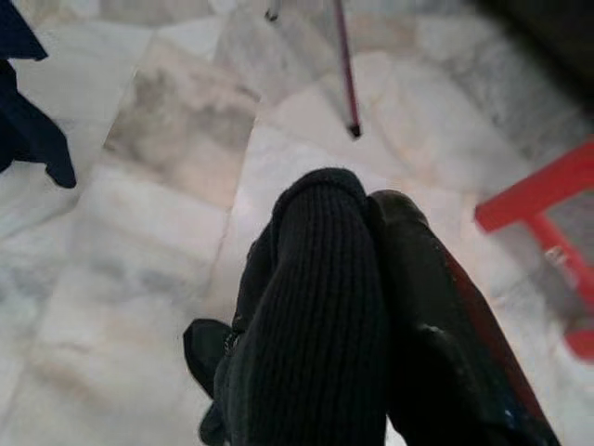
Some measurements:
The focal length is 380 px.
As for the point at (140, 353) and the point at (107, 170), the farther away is the point at (107, 170).
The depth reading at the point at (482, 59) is 0.919 metres.
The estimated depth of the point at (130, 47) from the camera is 0.895 metres.
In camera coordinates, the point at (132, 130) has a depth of 0.816 metres.
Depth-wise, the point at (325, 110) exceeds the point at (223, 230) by 0.119 metres.
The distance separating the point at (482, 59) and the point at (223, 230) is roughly 0.752 metres.
